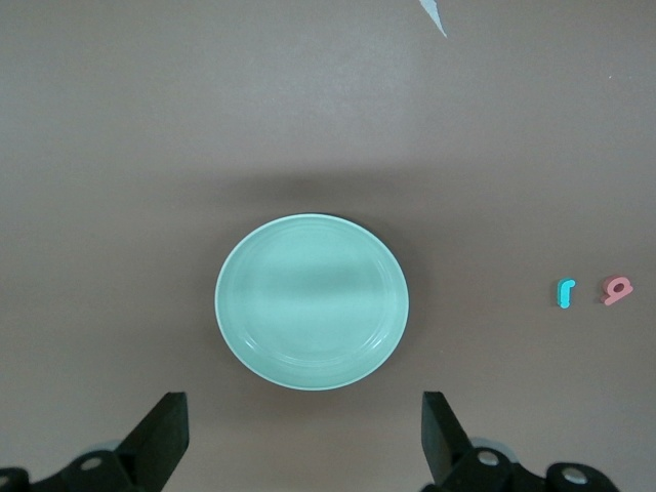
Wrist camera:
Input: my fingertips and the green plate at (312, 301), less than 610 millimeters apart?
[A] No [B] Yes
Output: B
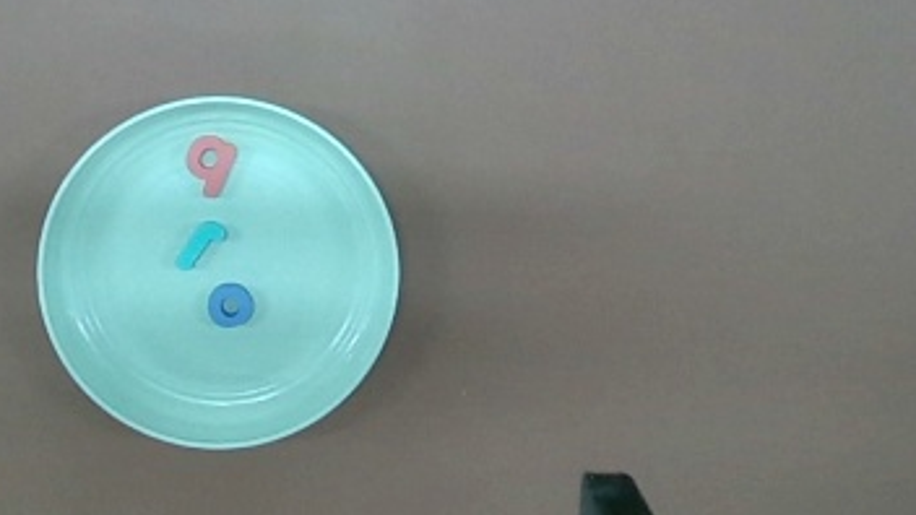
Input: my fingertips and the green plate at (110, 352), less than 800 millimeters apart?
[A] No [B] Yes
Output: B
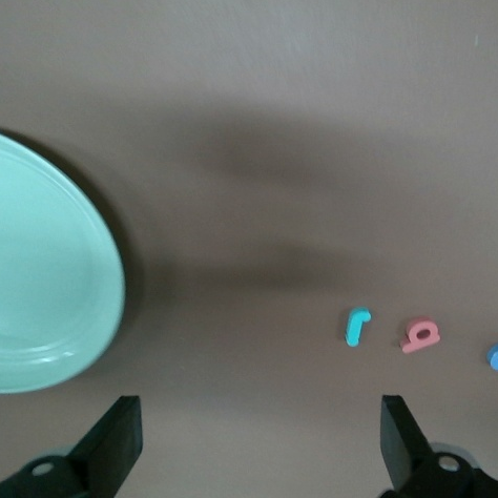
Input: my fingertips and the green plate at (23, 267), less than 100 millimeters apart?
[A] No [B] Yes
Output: A
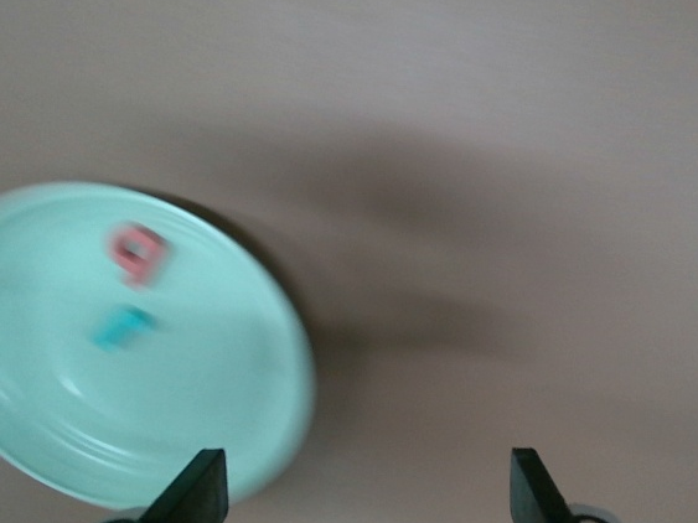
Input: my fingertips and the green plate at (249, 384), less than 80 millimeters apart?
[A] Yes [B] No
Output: B
